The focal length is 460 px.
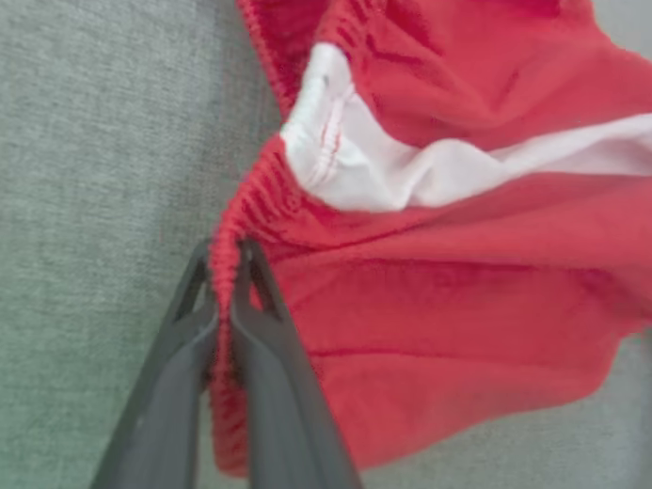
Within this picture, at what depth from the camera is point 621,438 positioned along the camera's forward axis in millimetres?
253

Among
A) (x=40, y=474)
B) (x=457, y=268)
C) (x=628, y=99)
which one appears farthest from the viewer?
(x=628, y=99)

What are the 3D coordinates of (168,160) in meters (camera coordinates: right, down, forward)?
(-0.038, -0.021, 0.108)

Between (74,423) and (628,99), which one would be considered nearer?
(74,423)

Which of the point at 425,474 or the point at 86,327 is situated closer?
the point at 86,327

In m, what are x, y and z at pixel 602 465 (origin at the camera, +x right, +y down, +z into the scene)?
(0.129, 0.105, 0.244)

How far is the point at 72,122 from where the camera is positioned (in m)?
0.094

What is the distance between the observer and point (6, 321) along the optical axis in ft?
0.275

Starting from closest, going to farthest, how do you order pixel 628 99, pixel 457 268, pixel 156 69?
1. pixel 156 69
2. pixel 457 268
3. pixel 628 99

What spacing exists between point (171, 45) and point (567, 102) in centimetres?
13.6

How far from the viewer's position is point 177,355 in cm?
7.2

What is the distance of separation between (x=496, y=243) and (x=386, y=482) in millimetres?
84

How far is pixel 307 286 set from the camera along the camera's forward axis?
0.408 ft

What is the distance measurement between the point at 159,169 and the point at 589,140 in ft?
0.435

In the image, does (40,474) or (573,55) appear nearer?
(40,474)

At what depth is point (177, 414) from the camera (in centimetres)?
6.4

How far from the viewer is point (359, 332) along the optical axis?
0.437 feet

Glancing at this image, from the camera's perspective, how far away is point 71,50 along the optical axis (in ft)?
0.309

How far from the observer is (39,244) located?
0.088 metres

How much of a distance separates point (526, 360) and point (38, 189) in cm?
16.5

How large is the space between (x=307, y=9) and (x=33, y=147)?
8.2 cm

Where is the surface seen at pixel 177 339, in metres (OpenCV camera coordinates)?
(-0.025, 0.016, 0.075)

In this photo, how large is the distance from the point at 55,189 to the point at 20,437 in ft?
0.178
